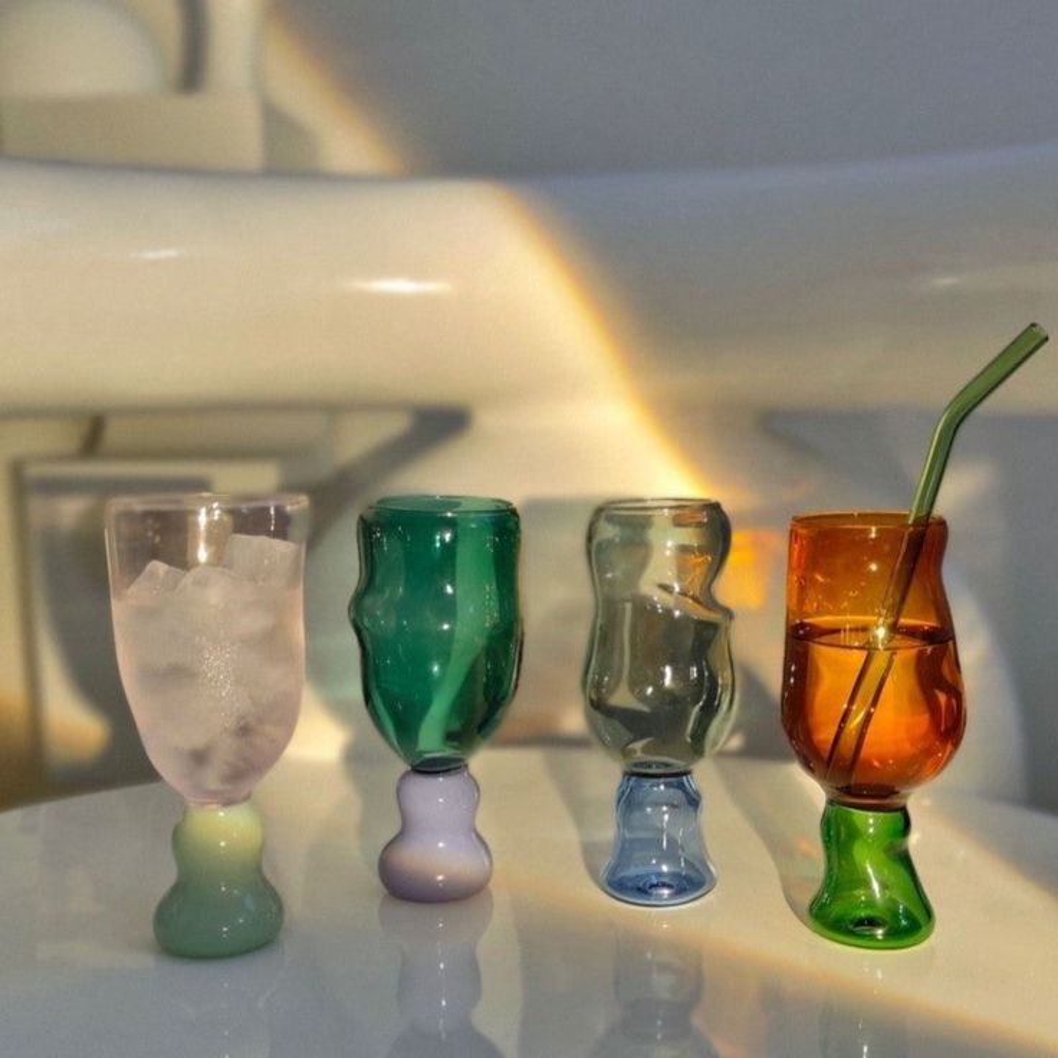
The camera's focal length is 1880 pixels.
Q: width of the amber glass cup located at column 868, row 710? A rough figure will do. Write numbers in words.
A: seven centimetres
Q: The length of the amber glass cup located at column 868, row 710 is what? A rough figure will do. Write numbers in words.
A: sixteen centimetres
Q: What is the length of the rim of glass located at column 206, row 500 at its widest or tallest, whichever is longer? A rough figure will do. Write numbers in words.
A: eight centimetres
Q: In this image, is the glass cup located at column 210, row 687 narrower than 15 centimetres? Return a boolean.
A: true
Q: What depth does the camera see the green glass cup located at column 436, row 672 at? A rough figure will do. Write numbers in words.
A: seventy-four centimetres
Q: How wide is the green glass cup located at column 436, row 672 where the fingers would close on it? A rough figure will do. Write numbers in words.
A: six centimetres
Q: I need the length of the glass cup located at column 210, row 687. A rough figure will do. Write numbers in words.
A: seventeen centimetres
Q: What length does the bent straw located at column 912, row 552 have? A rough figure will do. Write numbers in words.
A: nineteen centimetres
